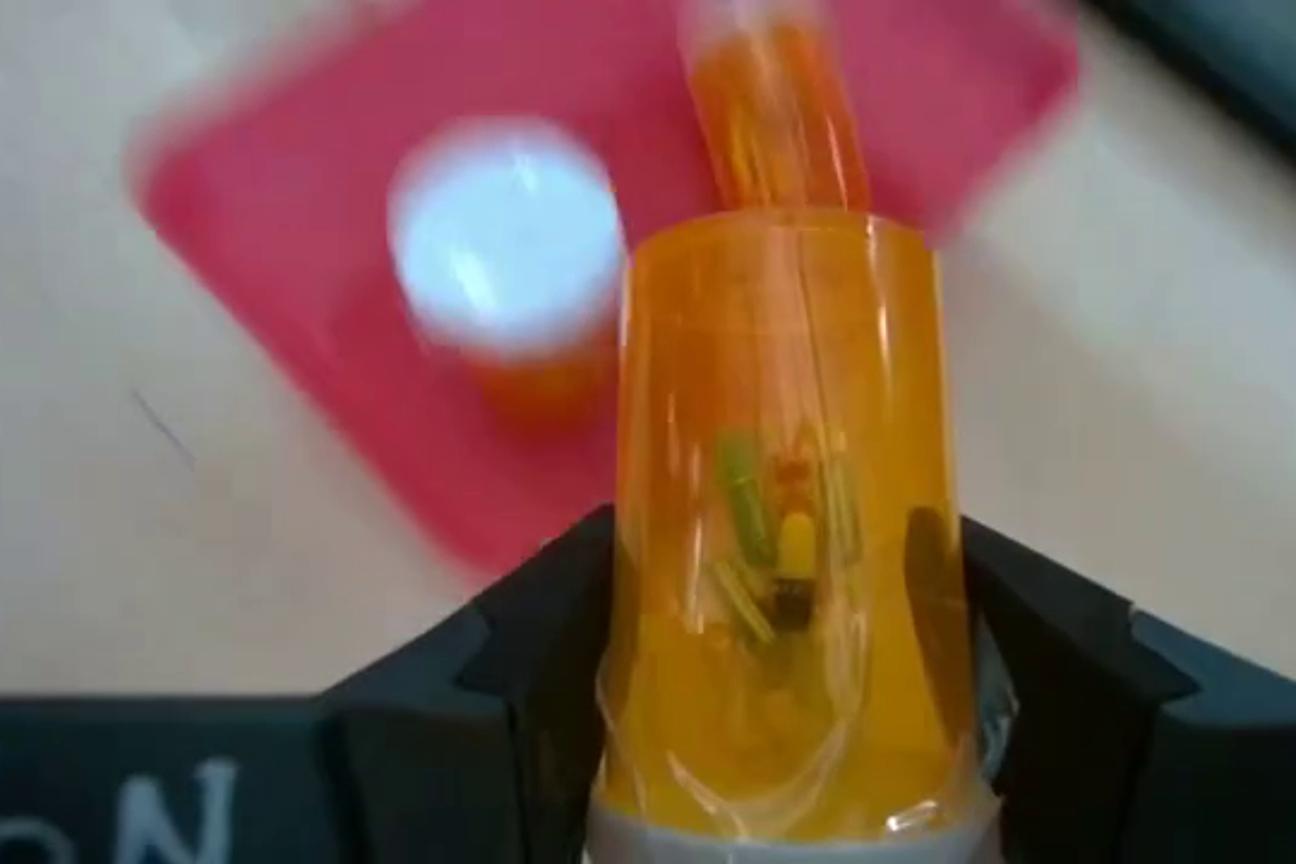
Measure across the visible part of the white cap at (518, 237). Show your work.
Actual span ≈ 4.5 cm
Edges: (390, 237), (622, 237)
Span in the image = 622 − 390 = 232 px
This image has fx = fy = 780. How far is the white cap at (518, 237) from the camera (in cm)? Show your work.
Distance from the camera = focal length × actual span ÷ span in the image = 780 × 4.5 ÷ 232 = 15.1 cm
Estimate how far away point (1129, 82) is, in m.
0.270
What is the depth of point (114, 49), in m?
0.239
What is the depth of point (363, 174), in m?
0.204
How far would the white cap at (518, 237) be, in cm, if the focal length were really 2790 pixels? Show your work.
Distance from the camera = focal length × actual span ÷ span in the image = 2790 × 4.5 ÷ 232 = 54.1 cm
